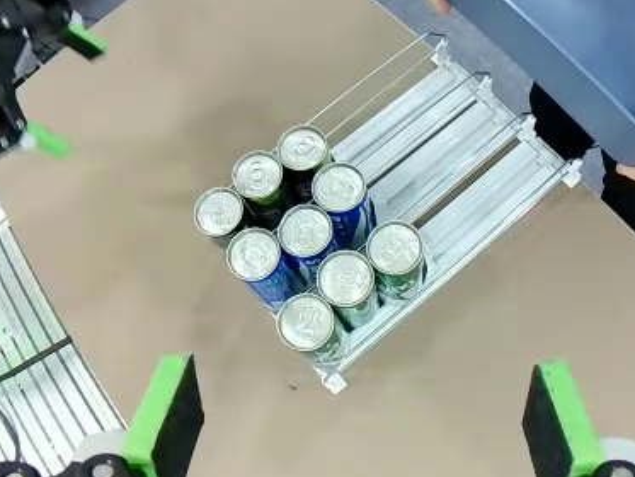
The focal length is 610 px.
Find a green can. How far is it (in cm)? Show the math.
Pixel: (397, 254)
Endpoints: (374, 267), (423, 254)
Apparent span = √((423 - 374)² + (267 - 254)²) = 51 px
True span ≈ 4.6 cm
Distance from the camera = focal length × true span / apparent span = 610 × 4.6 / 51 = 55.0 cm
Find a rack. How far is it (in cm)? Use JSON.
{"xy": [453, 166], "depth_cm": 72.0}
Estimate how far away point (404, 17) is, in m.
1.895
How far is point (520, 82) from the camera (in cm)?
177.7
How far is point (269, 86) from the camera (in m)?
0.797
